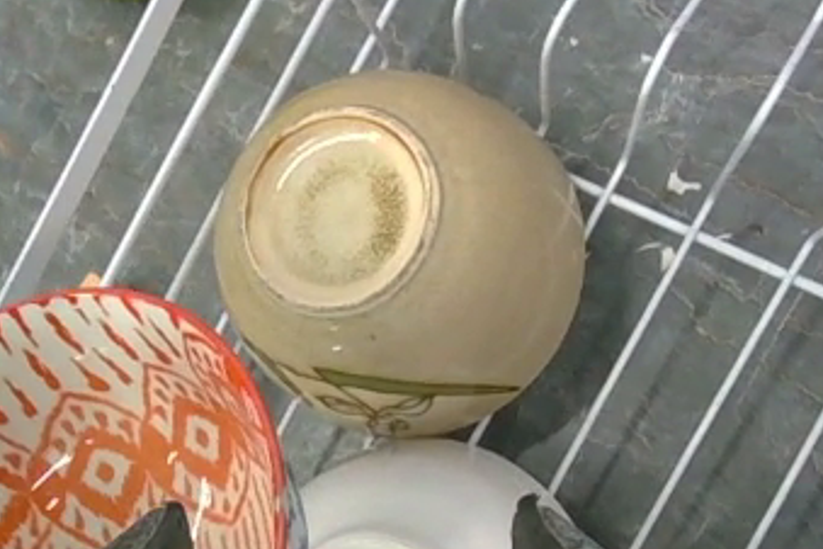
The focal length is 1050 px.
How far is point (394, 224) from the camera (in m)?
0.284
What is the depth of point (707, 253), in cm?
34.2
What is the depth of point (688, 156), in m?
0.348
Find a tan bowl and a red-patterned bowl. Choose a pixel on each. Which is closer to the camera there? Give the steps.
Tan bowl: at (399, 229), depth ≈ 28.3 cm
Red-patterned bowl: at (76, 416), depth ≈ 24.1 cm
Compare the depths: 24.1 < 28.3
Answer: red-patterned bowl
